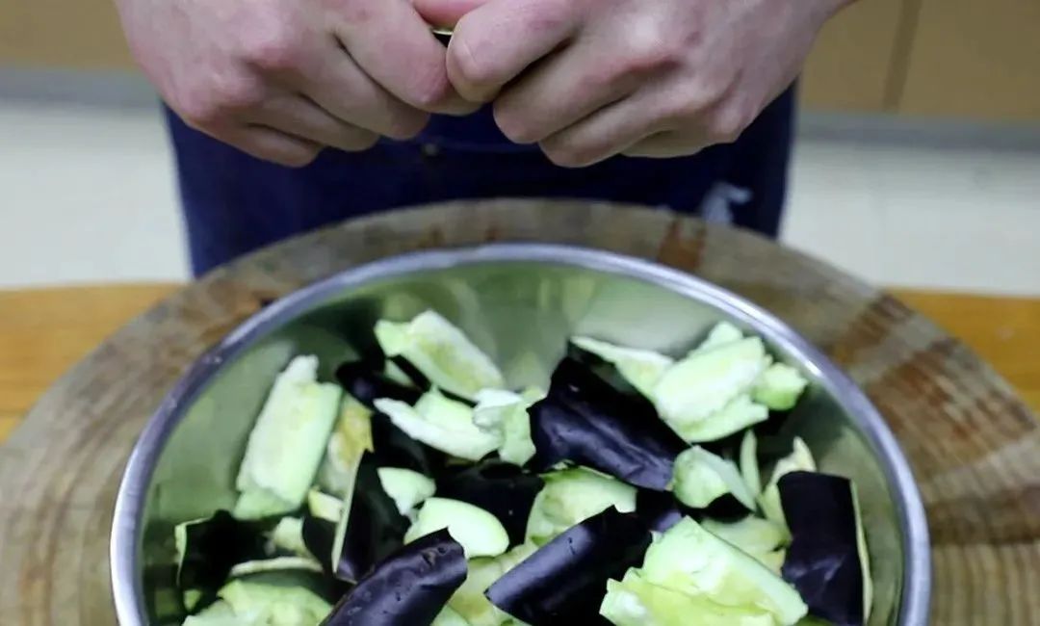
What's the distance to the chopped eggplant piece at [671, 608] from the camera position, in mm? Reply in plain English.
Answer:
The chopped eggplant piece at [671, 608] sits 674 mm from the camera.
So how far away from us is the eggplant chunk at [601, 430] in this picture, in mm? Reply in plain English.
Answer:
The camera depth at the eggplant chunk at [601, 430] is 735 mm.
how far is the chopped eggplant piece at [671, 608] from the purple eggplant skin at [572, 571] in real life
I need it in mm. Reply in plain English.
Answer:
Taking depth into account, the purple eggplant skin at [572, 571] and the chopped eggplant piece at [671, 608] are 40 mm apart.
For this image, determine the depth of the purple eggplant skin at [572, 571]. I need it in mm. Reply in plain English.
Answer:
The purple eggplant skin at [572, 571] is at a depth of 682 mm.
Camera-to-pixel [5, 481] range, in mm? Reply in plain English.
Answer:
From where the picture was taken, pixel [5, 481] is about 763 mm away.
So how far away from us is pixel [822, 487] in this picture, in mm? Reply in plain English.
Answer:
By my estimate, pixel [822, 487] is 719 mm from the camera.
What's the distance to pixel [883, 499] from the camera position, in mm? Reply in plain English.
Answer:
The camera sees pixel [883, 499] at a depth of 723 mm.
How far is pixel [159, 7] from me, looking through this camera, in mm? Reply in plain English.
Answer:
From the viewpoint of this photo, pixel [159, 7] is 712 mm away.
